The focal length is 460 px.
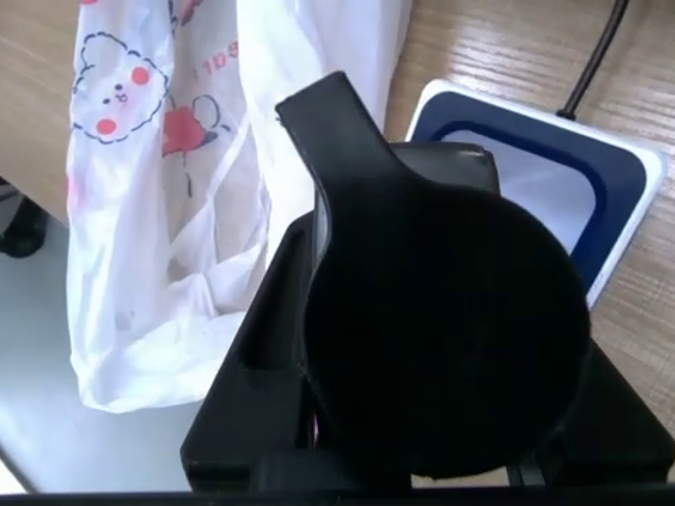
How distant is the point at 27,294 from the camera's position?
1.810m

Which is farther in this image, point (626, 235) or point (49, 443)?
point (49, 443)

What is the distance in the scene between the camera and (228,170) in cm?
31.7

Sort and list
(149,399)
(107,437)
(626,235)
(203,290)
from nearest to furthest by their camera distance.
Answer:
(626,235)
(149,399)
(203,290)
(107,437)

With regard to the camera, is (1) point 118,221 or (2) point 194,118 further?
(2) point 194,118

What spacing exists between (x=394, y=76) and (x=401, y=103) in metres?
0.017

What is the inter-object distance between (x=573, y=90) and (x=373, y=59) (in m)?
0.095

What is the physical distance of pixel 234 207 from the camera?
31.4 centimetres

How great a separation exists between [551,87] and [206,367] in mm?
219

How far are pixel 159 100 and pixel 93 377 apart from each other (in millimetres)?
174

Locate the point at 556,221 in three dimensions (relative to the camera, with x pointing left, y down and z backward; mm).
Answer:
(-77, -11, -158)

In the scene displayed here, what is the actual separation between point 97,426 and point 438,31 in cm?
173.1

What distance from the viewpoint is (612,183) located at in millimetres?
147

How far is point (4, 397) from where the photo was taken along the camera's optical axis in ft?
6.157

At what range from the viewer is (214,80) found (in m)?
0.326

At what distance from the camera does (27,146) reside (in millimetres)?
455

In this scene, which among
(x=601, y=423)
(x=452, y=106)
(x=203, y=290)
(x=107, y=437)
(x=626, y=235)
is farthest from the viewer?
(x=107, y=437)

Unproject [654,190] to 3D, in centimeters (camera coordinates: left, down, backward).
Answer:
(-10.1, -2.0, -14.2)

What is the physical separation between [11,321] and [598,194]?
2.218 metres

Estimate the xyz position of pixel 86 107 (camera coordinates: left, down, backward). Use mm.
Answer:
(159, -93, -297)

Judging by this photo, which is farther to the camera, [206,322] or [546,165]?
[206,322]

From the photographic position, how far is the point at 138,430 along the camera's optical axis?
4.815 feet

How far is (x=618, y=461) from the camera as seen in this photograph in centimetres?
6.8
